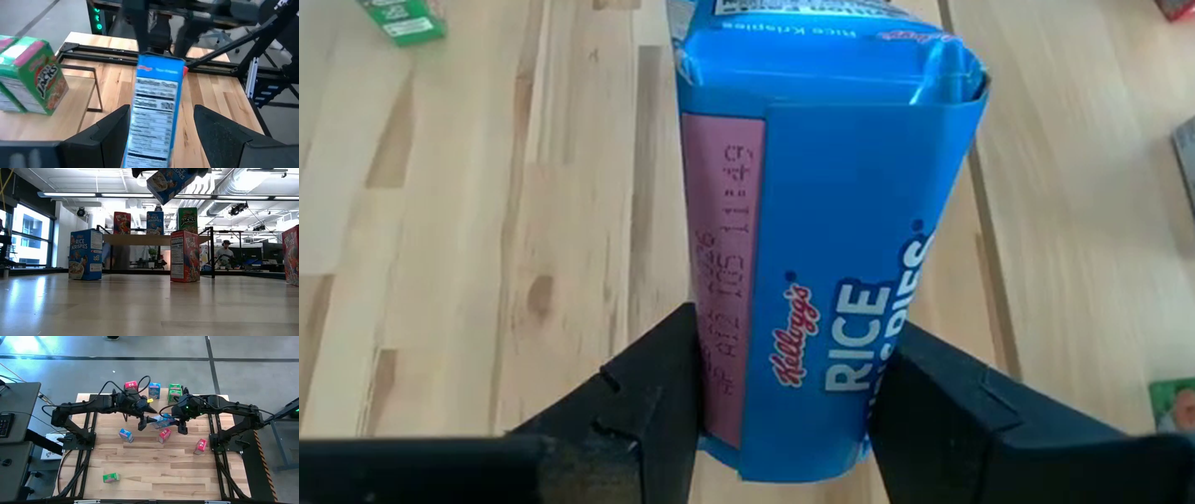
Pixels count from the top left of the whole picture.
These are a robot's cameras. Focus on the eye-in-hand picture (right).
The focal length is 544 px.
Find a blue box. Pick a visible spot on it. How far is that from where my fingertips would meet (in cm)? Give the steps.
Where the fingertips would meet: pixel (786, 322), depth ≈ 10.9 cm
Blue box: pixel (831, 246), depth ≈ 7.4 cm
Ahead = object depth - fingertip depth = 7.4 - 10.9 = -3.5 cm
Right of the fingertips ≈ 0.3 cm
Down from the fingertips ≈ -1.6 cm
Straight-line distance = sqrt(ahead^2 + right^2 + down^2) = sqrt((-3.5)^2 + 0.3^2 + (-1.6)^2) = 3.9 cm
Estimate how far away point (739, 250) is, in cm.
7.6
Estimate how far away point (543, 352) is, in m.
0.388
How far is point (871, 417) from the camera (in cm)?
9.1
